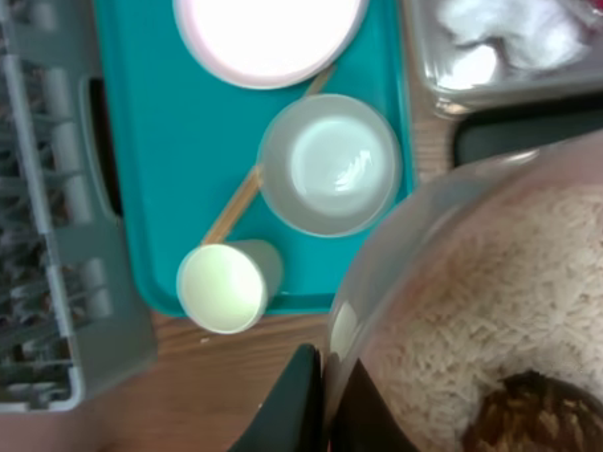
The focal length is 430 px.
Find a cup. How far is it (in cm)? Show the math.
Position in the image: (228, 272)
Opposite edges: (229, 243), (229, 333)
Size in the image = 333 - 243 = 90 px
Real size ≈ 7.6 cm
Depth = focal length * real size / size in the image = 430 * 7.6 / 90 = 36.3 cm
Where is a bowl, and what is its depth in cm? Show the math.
Position in the image: (329, 149)
Opposite edges: (329, 94), (329, 236)
Size in the image = 236 - 94 = 142 px
Real size ≈ 12.1 cm
Depth = focal length * real size / size in the image = 430 * 12.1 / 142 = 36.6 cm
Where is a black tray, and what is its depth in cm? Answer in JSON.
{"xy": [517, 127], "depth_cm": 36.4}
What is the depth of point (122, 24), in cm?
45.5
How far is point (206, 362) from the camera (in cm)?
46.8
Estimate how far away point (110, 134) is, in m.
0.460
